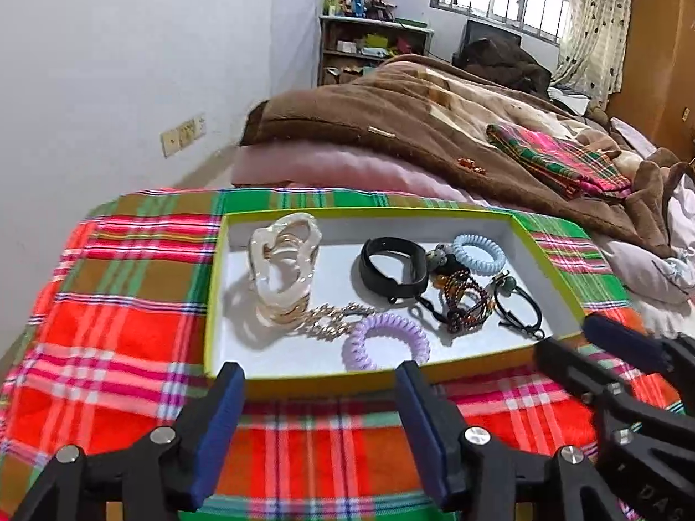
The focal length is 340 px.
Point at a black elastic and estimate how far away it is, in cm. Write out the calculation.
Position in the image: (373, 278)
Edge pixels: (359, 273), (426, 264)
Size in the image = √((426 - 359)² + (273 - 264)²) = 68 px
True size ≈ 5.4 cm
Depth = focal length × true size / size in the image = 340 × 5.4 / 68 = 27.0 cm
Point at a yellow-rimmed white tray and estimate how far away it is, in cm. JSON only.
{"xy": [284, 364], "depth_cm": 21.1}
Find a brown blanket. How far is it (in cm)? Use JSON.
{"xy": [420, 111], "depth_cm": 60.1}
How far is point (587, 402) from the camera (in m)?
0.097
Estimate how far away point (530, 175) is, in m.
0.540
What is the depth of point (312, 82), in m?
2.015
